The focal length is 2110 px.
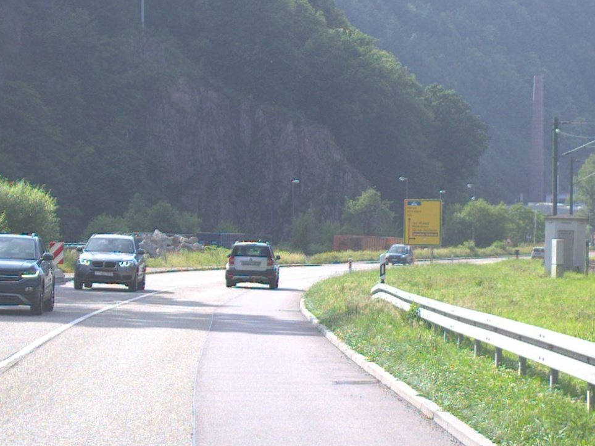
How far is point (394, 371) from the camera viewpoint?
23.7 meters

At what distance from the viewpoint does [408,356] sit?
2486 centimetres

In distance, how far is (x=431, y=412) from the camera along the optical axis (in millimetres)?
18736

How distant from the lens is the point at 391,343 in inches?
1088

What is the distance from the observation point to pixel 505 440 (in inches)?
605

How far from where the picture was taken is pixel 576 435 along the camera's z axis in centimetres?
1457

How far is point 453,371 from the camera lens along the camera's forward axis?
2177cm

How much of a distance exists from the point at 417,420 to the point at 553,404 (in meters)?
1.31

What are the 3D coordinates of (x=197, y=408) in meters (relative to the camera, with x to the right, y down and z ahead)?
(-0.90, 1.66, 19.03)

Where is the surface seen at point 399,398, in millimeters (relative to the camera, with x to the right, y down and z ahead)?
(985, 1678, 20379)

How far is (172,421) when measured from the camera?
17.7 m

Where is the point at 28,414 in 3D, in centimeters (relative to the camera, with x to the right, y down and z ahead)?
(-231, 163, 1807)

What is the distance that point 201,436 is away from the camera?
53.6 ft

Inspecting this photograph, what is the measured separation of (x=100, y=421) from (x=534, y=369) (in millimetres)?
6042
